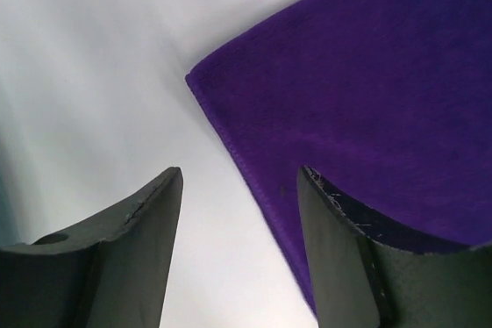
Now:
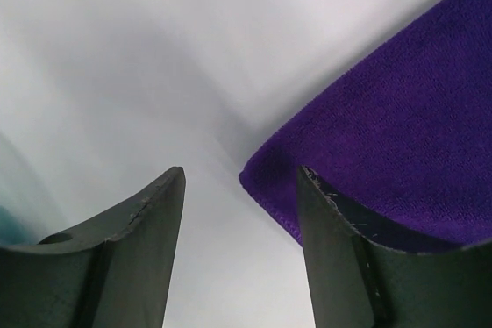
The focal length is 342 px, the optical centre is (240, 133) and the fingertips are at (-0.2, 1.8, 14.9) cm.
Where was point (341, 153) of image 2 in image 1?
[275, 73]
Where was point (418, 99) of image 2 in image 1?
[342, 39]
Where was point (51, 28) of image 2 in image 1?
out of view
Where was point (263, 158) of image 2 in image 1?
[207, 68]
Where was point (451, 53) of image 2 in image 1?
[373, 6]
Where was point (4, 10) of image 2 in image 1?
out of view
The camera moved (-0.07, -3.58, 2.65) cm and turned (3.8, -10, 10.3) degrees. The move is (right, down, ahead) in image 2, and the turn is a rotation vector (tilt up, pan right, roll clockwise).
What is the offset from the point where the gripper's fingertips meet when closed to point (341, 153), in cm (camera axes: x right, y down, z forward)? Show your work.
In image 1: (275, 73)
Lens distortion: small
Corrected for the turn = (275, 73) rotated by (-3.8, 10, -10.3) degrees = (326, 84)
Parallax in y = 84 - 153 = -69 px
Pixels from centre = 84 - 133 = -49 px
Depth = (focal length · move down - pixels from centre · move ahead) / parallax = (342 · (-3.58) - (-49) · 2.65) / (-69) = (-1224.36 - (-129.85)) / (-69) = -1094.51 / (-69) = 15.9 cm
Right of the camera = (x - centre x) · depth / focal length = (341 - 240) · 15.9 / 342 = 4.7 cm
Down from the camera = (y - centre y) · depth / focal length = (153 - 133) · 15.9 / 342 = 0.9 cm
Offset = (right, down, depth) - fingertips = (4.7, 0.9, 15.9) - (-0.2, 1.8, 14.9) = (4.9, -0.9, 1.0) cm
Between the fingers? maybe
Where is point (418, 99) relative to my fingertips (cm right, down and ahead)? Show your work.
In image 1: (342, 39)
Lens distortion: small
Corrected for the turn = (342, 39) rotated by (-3.8, 10, -10.3) degrees = (390, 35)
Parallax in y = 35 - 99 = -64 px
Pixels from centre = 35 - 133 = -98 px
Depth = (focal length · move down - pixels from centre · move ahead) / parallax = (342 · (-3.58) - (-98) · 2.65) / (-64) = (-1224.36 - (-259.7)) / (-64) = -964.66 / (-64) = 15.1 cm
Right of the camera = (x - centre x) · depth / focal length = (418 - 240) · 15.1 / 342 = 7.9 cm
Down from the camera = (y - centre y) · depth / focal length = (99 - 133) · 15.1 / 342 = -1.5 cm
Offset = (right, down, depth) - fingertips = (7.9, -1.5, 15.1) - (-0.2, 1.8, 14.9) = (8.1, -3.3, 0.2) cm
Between the fingers? no
